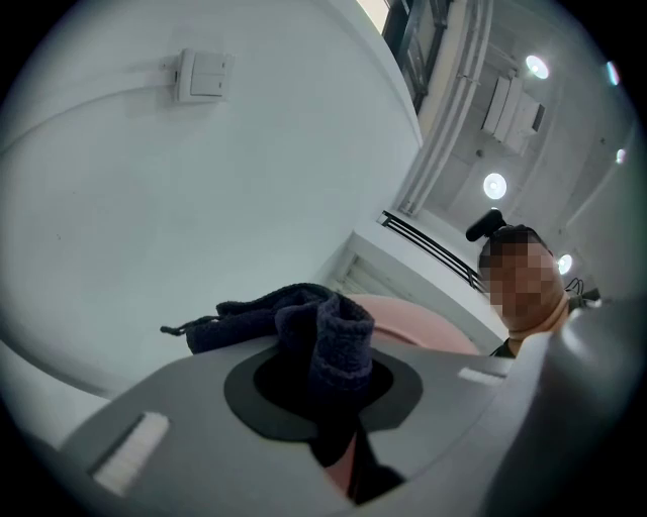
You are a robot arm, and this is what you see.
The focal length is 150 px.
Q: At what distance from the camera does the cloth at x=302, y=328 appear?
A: ~8.4 cm
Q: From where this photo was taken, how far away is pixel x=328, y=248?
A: ~115.7 cm
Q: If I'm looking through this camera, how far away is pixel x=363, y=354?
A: ~6.2 cm
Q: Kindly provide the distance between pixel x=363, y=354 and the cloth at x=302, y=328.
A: ~3.7 cm
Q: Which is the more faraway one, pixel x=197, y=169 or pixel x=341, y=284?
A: pixel x=341, y=284
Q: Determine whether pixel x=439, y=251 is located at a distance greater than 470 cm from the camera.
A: no
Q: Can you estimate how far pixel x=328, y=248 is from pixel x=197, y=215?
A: ~94.1 cm
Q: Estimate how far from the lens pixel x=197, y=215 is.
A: ~27.8 cm
